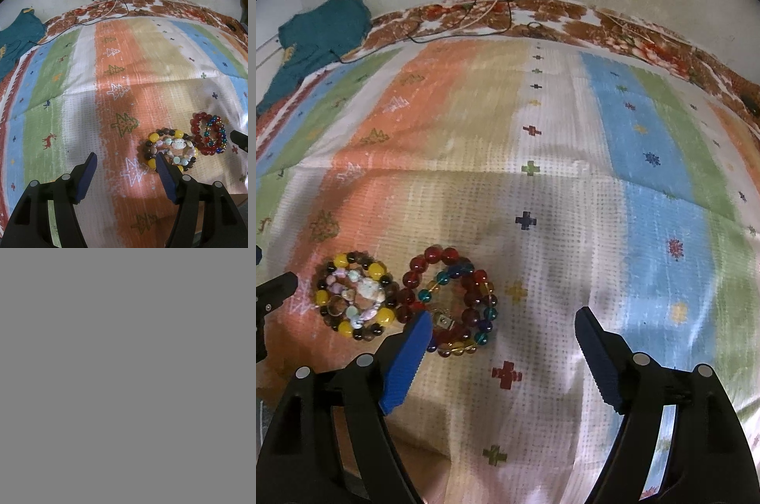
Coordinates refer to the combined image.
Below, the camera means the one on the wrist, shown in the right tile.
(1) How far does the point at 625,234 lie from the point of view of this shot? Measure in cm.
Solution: 18.0cm
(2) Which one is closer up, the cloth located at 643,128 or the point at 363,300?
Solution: the point at 363,300
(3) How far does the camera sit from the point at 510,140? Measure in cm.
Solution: 21.8cm
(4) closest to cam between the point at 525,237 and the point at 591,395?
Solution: the point at 591,395
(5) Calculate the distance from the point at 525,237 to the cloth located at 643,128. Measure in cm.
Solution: 23.3cm
